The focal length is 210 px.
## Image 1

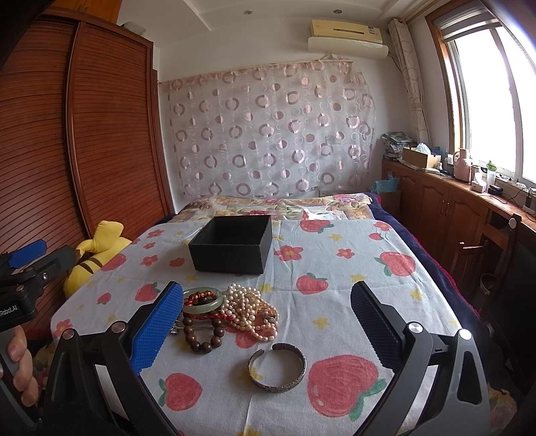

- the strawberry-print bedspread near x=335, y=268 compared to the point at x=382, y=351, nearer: The point at x=382, y=351.
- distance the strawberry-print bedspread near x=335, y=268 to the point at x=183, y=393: 29.2 cm.
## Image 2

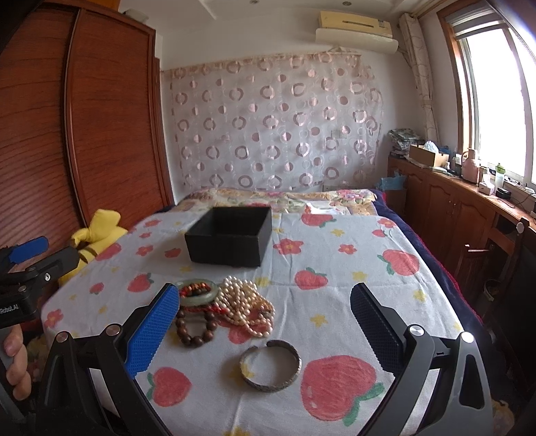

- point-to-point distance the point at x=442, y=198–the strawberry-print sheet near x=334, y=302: 149.6 cm.
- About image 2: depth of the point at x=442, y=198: 114.2 cm.
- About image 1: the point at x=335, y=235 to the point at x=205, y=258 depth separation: 10.1 cm.
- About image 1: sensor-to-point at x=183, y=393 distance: 14.9 cm.
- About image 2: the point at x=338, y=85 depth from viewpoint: 175.3 cm.
